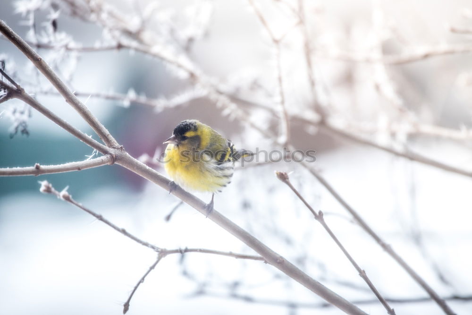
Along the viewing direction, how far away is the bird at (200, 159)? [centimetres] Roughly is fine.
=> About 52 centimetres.
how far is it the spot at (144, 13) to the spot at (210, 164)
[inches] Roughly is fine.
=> Straight line: 6 inches.
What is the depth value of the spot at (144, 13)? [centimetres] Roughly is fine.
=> Roughly 52 centimetres from the viewpoint.
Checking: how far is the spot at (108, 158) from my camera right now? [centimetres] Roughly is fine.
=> It's about 34 centimetres away.
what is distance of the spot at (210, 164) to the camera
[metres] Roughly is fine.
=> The camera is 0.52 metres from the spot at (210, 164).
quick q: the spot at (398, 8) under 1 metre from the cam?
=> Yep.
